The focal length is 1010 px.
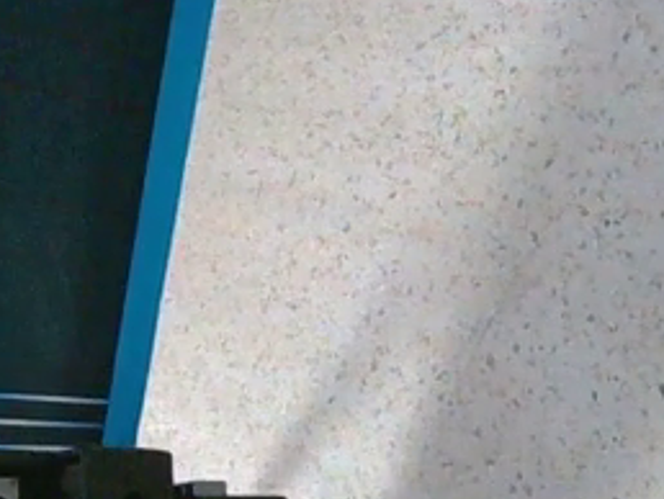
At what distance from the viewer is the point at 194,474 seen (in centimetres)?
57.2

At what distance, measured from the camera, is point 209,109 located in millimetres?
613

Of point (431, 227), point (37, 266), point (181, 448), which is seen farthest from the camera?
point (37, 266)

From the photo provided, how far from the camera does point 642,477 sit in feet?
1.04

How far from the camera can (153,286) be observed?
27.46 inches

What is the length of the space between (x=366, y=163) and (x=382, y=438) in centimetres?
12.6

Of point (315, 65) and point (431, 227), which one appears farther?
point (315, 65)

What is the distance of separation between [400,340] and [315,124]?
135 mm

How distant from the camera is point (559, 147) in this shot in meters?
0.37

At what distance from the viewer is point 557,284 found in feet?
1.18

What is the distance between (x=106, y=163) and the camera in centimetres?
69.8

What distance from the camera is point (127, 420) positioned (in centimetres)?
70.7

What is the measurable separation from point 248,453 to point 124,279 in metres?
0.24

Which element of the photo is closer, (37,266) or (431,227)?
(431,227)

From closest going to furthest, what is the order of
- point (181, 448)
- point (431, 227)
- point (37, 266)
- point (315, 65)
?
point (431, 227) < point (315, 65) < point (181, 448) < point (37, 266)

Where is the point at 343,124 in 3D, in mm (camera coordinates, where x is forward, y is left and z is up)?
(489, -5, 58)

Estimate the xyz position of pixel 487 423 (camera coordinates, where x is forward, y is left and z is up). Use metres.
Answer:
(0.378, -0.059, -0.066)

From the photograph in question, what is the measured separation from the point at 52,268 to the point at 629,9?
1.491 ft

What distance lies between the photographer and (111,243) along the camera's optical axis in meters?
0.71

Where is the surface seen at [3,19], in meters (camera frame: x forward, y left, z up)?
(0.650, 0.207, 0.143)

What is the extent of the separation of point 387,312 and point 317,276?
0.06 metres

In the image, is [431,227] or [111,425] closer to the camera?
[431,227]

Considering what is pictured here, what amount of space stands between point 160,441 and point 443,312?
0.27 metres
